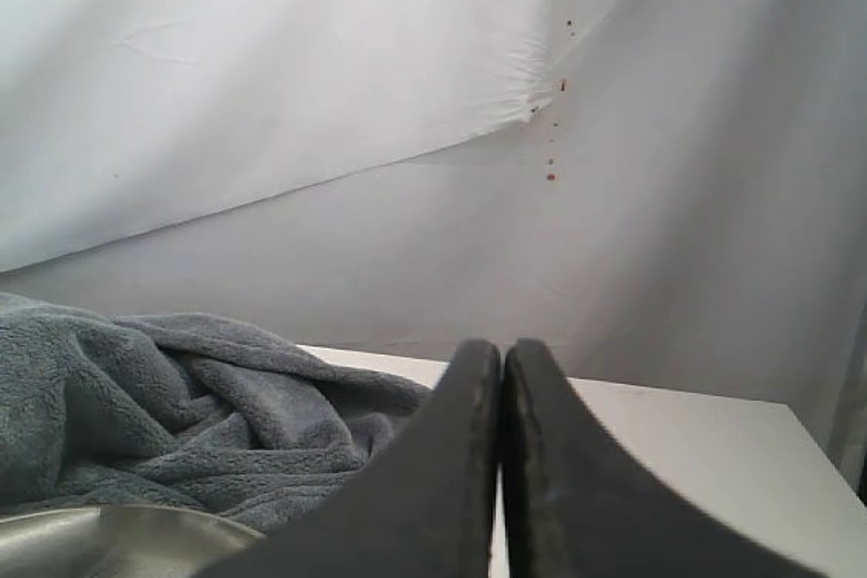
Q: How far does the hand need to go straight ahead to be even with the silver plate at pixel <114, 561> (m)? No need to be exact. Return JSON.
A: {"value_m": 0.23}
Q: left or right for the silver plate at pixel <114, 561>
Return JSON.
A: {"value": "left"}
